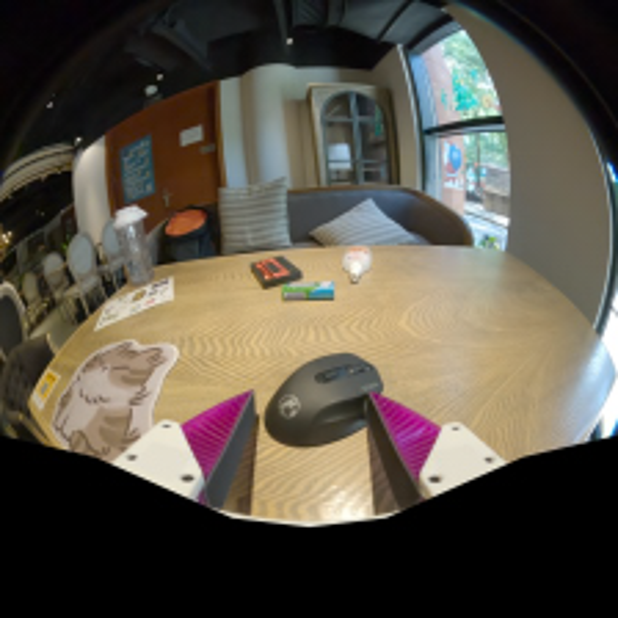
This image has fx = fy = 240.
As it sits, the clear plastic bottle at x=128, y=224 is 0.204 m tall.
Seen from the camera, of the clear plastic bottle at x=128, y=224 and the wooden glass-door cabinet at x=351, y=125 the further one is the wooden glass-door cabinet.
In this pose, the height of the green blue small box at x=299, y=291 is 0.022 m.
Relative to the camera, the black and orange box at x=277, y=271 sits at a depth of 0.477 m.
